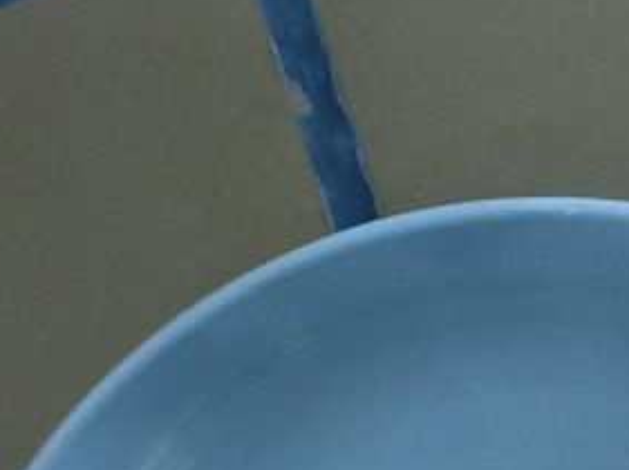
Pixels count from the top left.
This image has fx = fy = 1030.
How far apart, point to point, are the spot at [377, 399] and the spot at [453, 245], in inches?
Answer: 1.3
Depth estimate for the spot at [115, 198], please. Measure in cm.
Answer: 20.2
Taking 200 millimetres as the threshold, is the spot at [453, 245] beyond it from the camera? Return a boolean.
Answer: false
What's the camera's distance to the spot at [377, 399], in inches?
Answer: 7.0
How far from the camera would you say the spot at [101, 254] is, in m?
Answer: 0.202
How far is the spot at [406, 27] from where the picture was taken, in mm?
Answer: 192
